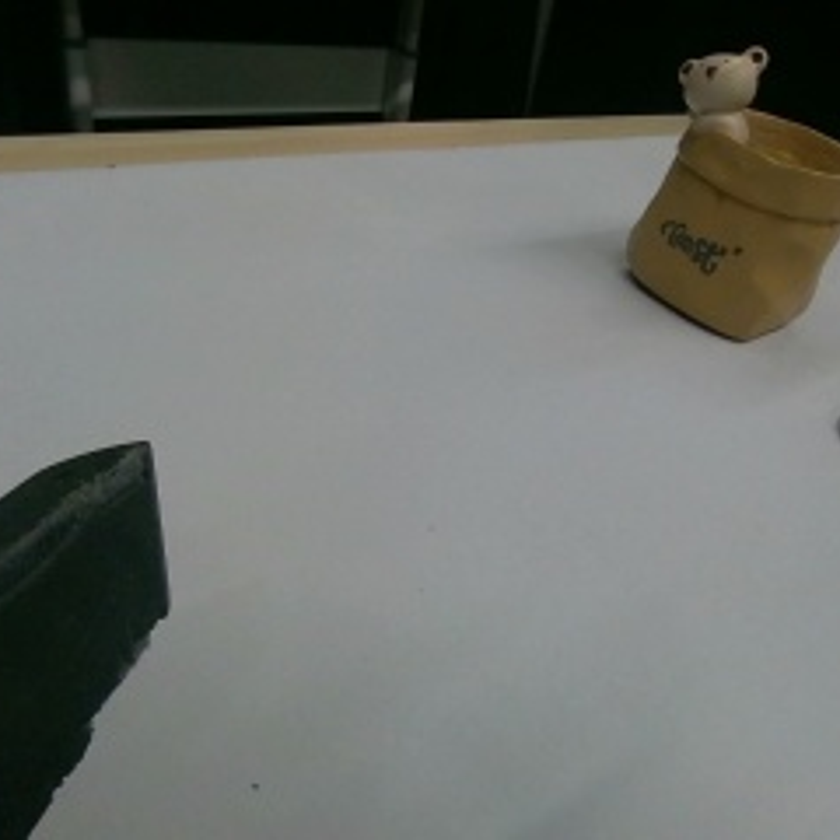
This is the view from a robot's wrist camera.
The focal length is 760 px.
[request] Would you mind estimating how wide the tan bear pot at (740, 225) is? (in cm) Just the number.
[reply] 7.4
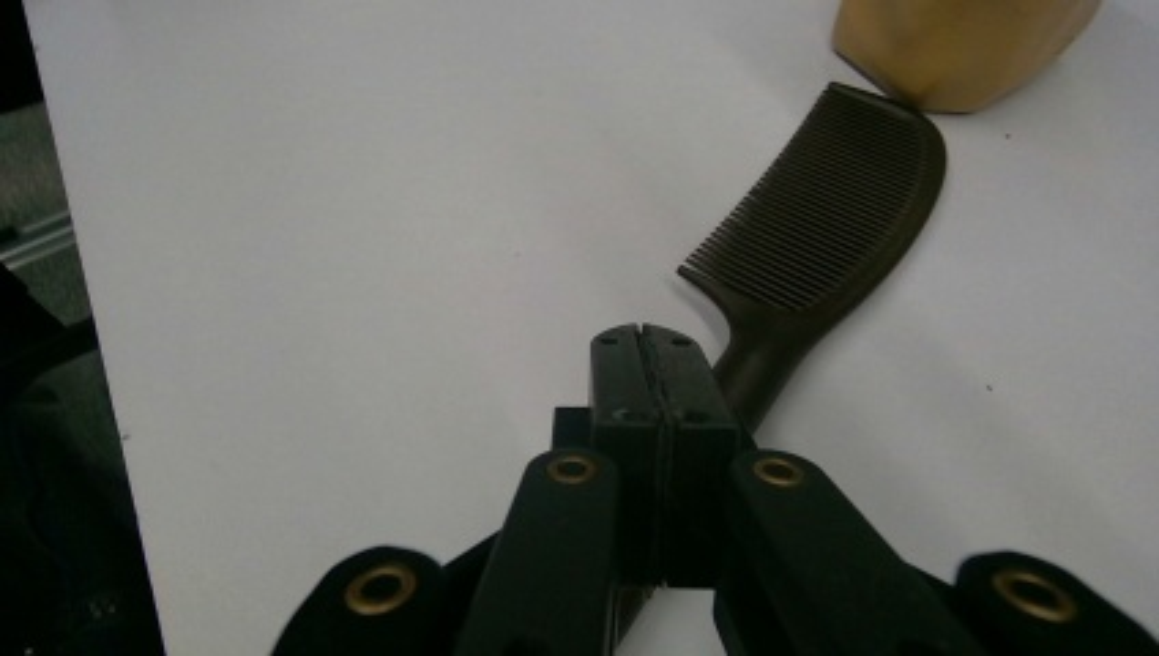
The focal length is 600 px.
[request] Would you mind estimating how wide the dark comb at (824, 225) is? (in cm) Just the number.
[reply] 4.9
